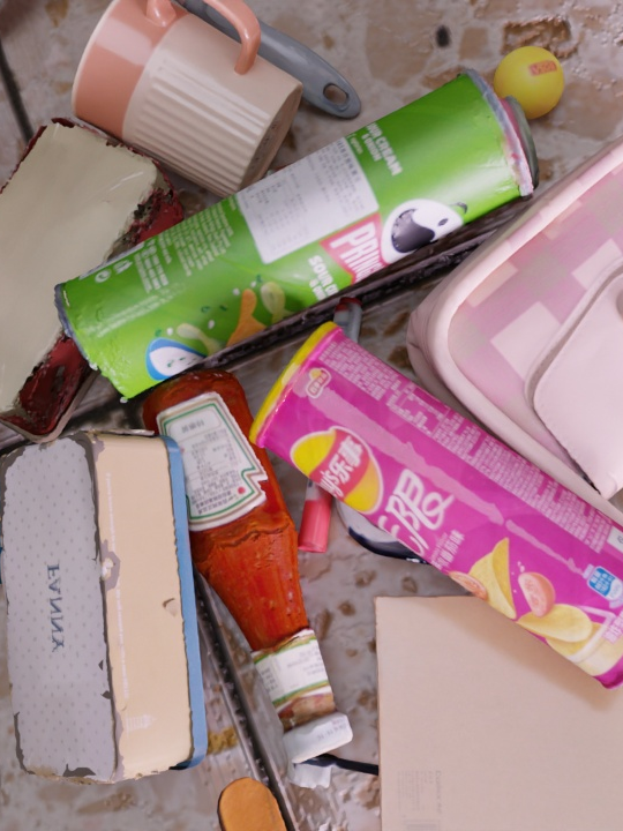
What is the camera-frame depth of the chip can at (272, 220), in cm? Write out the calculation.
Opposite edges: (79, 350), (526, 121)
Physical span parallel to the image plane ~ 25.4 cm
Apparent span = sqrt((526 - 79)**2 + (350 - 121)**2) = 502 px
Focal length ~ 1060 px
Distance from the camera = focal length * physical span / apparent span = 1060 * 25.4 / 502 = 53.6 cm
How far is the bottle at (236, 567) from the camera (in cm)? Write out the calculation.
Opposite edges: (181, 376), (320, 753)
Physical span parallel to the image plane ~ 21.0 cm
Apparent span = sqrt((320 - 181)**2 + (753 - 376)**2) = 402 px
Distance from the camera = focal length * physical span / apparent span = 1060 * 21.0 / 402 = 55.4 cm
